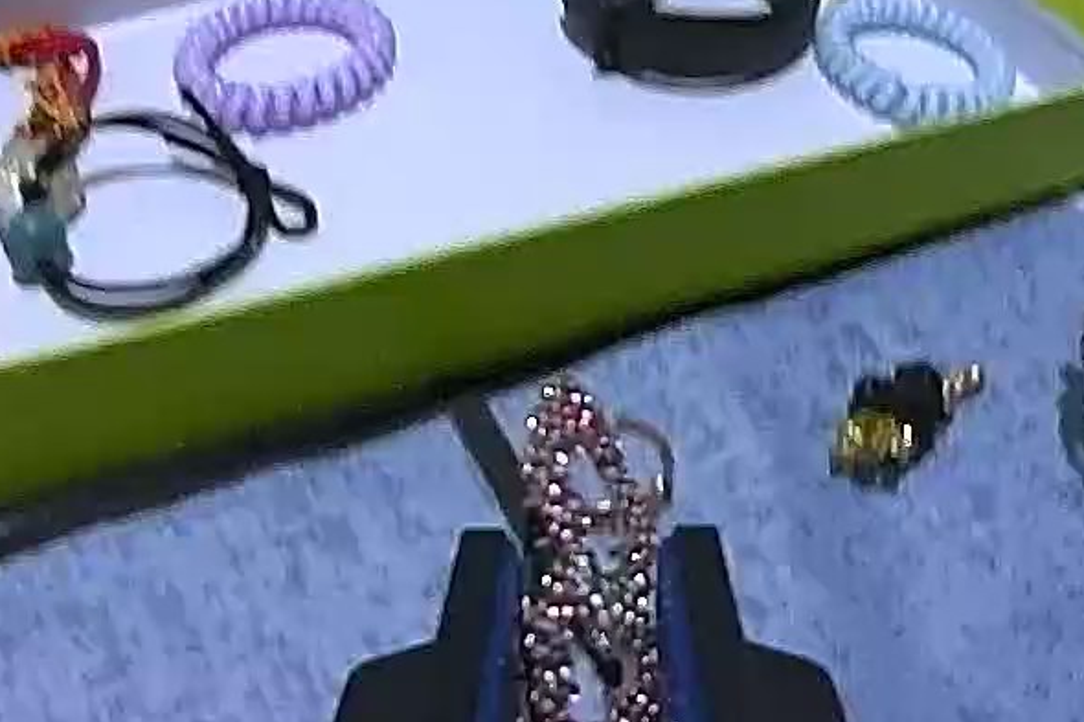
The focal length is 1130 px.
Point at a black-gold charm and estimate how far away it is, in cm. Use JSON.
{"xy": [897, 414], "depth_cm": 18.9}
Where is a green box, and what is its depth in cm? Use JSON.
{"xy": [234, 364], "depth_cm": 16.9}
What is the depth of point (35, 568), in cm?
16.1
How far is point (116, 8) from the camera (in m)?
0.271
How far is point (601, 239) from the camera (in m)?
0.187
